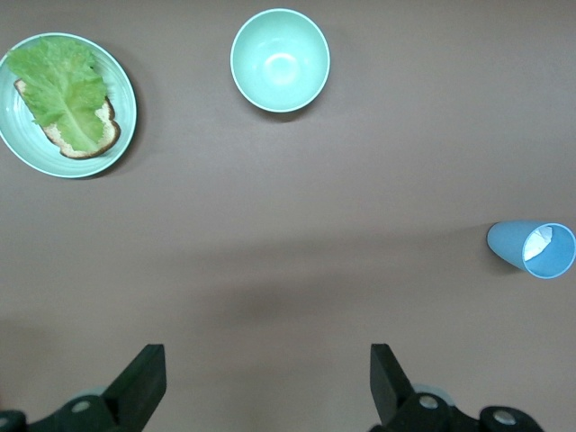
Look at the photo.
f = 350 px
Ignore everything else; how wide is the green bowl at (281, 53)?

I'd say 13.7 cm.

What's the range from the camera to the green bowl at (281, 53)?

Estimated at 51.1 cm.

